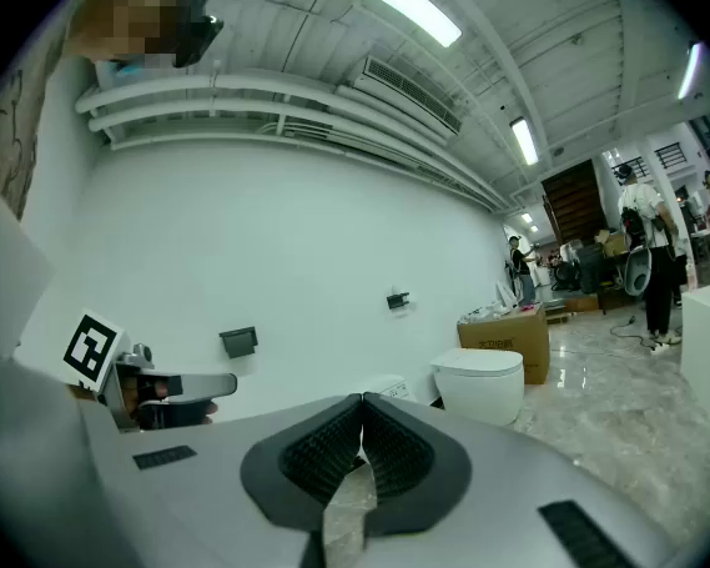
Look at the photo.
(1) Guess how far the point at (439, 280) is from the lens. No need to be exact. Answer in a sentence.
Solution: The point at (439, 280) sits about 1.9 meters away.
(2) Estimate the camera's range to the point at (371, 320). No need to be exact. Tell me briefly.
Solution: Depth: 1.3 meters.
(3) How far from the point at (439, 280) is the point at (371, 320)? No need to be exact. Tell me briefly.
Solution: Approximately 1.0 meters.
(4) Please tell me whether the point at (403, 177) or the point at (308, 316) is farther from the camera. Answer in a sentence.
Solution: The point at (403, 177) is deeper.
